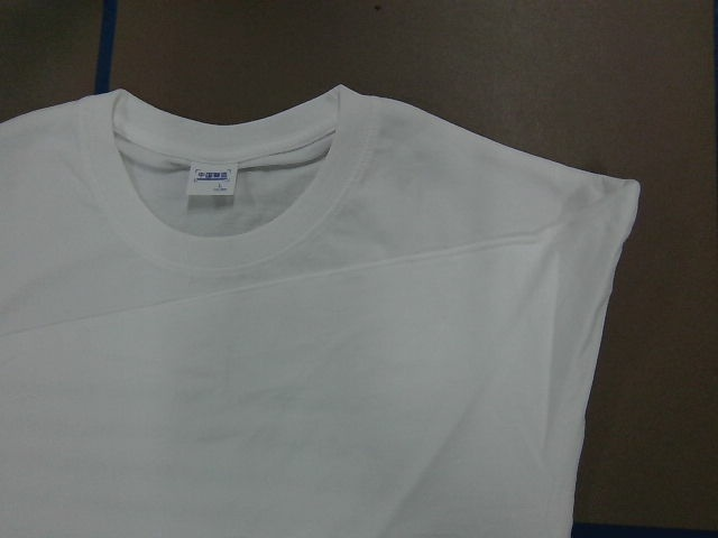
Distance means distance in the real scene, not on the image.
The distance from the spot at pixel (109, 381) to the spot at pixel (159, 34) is 23.4 centimeters.
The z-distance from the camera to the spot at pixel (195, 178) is 33.2 centimeters.
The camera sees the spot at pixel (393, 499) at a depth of 30.1 centimeters.
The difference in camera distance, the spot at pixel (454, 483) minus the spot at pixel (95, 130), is -4.9 centimeters.
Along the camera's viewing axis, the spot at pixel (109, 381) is 32.7 centimeters out.
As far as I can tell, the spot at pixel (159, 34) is 35.4 centimeters from the camera.
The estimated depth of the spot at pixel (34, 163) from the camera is 35.0 centimeters.
